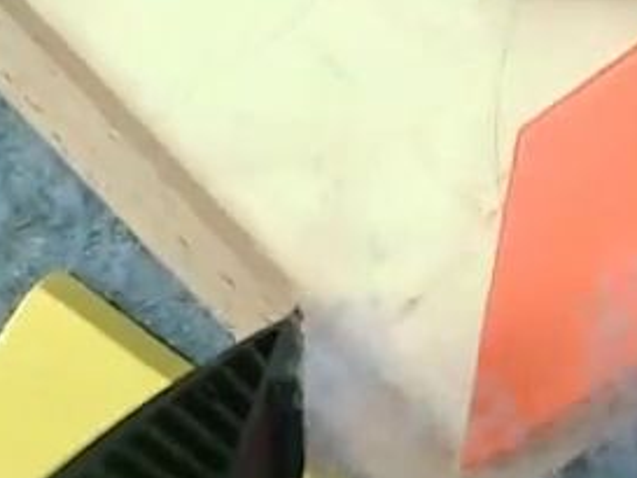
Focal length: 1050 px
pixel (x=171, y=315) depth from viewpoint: 162 mm
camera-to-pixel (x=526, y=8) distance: 134 mm
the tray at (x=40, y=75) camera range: 147 mm
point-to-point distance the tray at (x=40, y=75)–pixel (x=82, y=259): 31 mm
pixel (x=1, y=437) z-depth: 165 mm
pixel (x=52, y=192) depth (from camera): 161 mm
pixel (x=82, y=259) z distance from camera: 163 mm
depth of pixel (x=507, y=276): 140 mm
